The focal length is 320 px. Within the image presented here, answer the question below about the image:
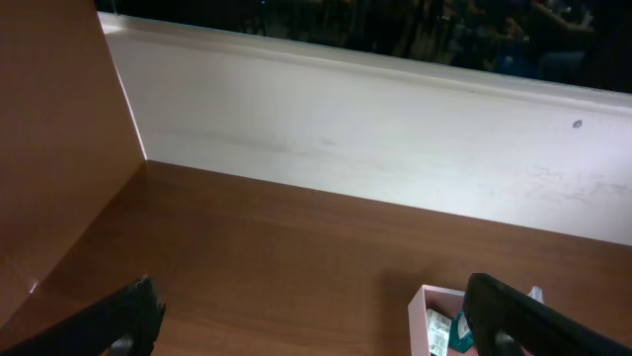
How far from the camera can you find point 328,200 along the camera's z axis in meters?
0.899

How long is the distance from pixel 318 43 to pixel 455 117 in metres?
0.348

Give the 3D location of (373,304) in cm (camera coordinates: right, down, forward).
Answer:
(12.1, 26.8, 68.7)

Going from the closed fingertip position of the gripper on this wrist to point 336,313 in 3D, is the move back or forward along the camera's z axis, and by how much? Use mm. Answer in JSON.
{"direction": "forward", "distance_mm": 569}

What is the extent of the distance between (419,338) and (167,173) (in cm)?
76.3

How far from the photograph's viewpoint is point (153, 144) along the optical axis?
90.5 centimetres

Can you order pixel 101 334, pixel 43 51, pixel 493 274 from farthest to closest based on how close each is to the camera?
pixel 493 274 > pixel 43 51 > pixel 101 334

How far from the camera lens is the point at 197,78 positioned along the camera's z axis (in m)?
0.751

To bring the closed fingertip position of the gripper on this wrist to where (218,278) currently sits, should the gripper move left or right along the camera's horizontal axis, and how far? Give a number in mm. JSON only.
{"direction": "left", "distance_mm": 214}

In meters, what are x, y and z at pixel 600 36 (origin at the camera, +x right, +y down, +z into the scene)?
(0.558, -0.282, 0.626)

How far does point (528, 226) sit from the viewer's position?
0.896 m

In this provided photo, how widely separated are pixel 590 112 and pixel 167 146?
3.358 feet

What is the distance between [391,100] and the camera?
716 mm

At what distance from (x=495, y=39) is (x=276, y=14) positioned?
0.462 metres

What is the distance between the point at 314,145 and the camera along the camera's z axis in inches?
32.56

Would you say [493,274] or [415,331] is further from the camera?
[493,274]

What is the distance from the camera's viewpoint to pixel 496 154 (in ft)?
2.503

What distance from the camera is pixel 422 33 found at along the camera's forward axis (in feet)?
2.200

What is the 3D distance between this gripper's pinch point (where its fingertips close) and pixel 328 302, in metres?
0.628

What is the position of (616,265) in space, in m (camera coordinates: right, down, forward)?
(0.777, 0.224, 0.825)

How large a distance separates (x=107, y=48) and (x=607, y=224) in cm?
133.5

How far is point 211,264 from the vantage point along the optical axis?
0.719 meters

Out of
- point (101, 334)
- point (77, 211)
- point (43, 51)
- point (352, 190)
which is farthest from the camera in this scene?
point (352, 190)

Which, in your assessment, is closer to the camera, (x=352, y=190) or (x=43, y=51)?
(x=43, y=51)

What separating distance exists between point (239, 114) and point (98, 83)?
0.315 meters

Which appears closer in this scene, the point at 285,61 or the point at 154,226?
the point at 285,61

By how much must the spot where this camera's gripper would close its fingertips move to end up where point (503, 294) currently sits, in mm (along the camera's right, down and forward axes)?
(47, -6, -17)
